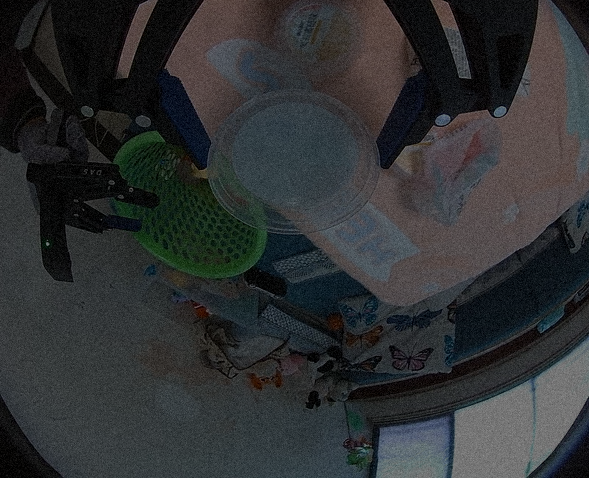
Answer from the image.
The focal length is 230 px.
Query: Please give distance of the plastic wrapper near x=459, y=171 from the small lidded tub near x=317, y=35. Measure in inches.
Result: 7.0 inches
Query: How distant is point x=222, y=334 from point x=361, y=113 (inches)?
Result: 37.3 inches
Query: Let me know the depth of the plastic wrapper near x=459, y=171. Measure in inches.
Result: 6.9 inches
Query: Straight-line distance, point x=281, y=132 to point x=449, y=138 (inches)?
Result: 6.0 inches
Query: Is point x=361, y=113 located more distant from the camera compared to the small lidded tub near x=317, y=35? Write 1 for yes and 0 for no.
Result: 1
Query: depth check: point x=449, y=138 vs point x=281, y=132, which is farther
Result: Point x=449, y=138
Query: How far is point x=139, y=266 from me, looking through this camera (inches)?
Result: 30.5 inches
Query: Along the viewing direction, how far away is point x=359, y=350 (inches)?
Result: 38.8 inches
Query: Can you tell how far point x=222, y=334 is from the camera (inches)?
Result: 33.6 inches
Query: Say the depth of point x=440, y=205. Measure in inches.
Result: 7.1 inches
